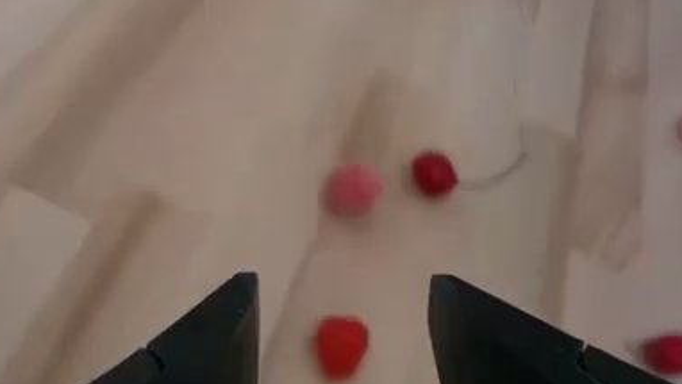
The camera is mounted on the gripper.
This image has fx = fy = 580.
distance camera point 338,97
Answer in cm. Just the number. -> 33.5
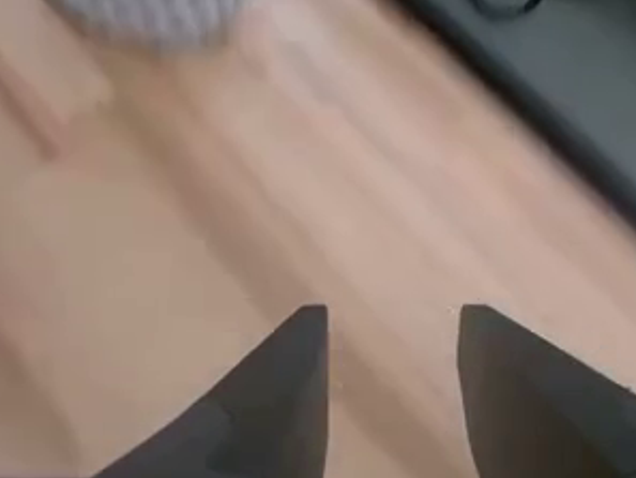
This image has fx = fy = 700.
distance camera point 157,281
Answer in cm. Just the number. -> 35.9
